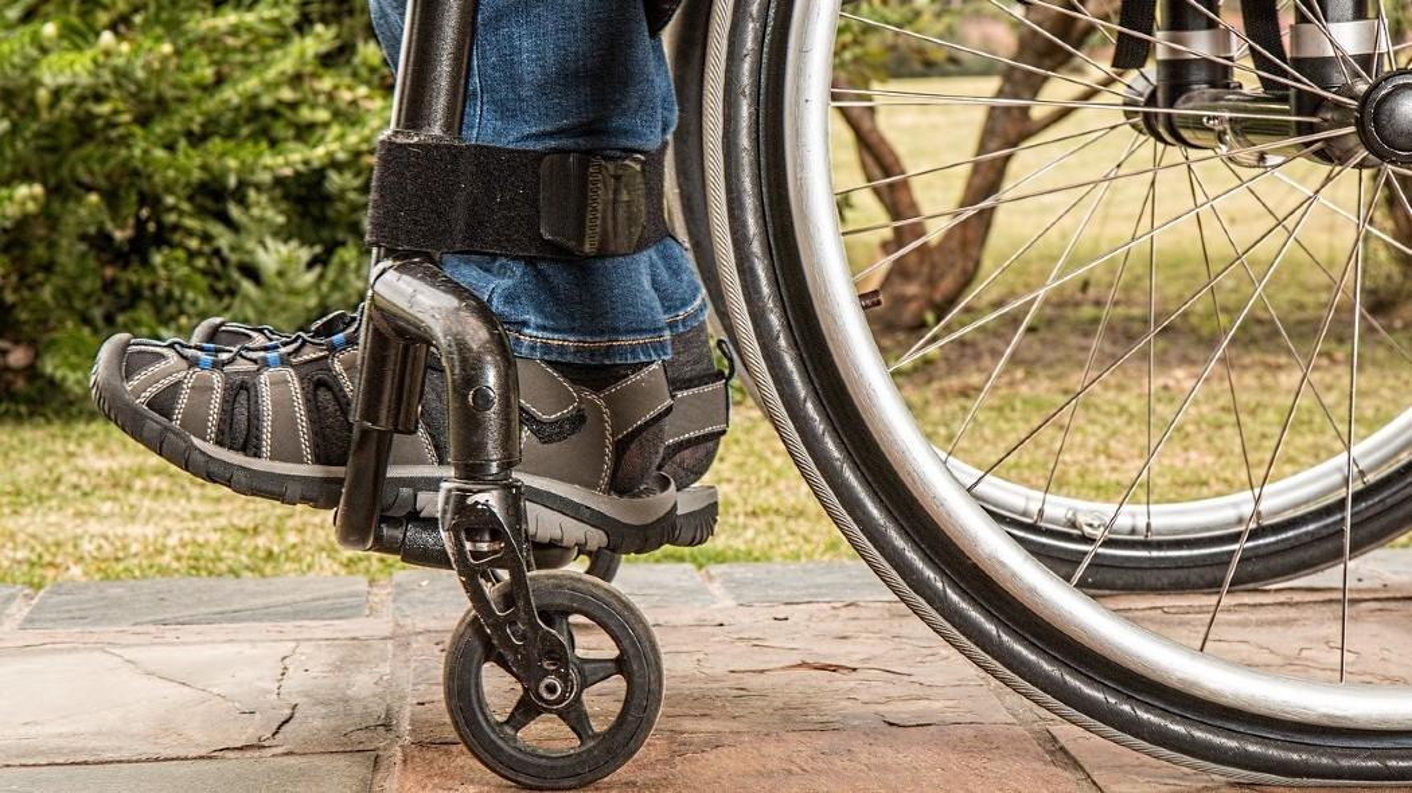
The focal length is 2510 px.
depth to the black velcro strap near (511, 199): 115.0 cm
depth to the sandal near (308, 434): 118.9 cm
depth to the strap buckle: 116.8 cm
depth to point (547, 351): 118.4 cm
depth to the small caster wheel near (584, 711): 114.1 cm
depth to point (1291, 51): 122.7 cm
depth reading for point (636, 484): 121.5 cm
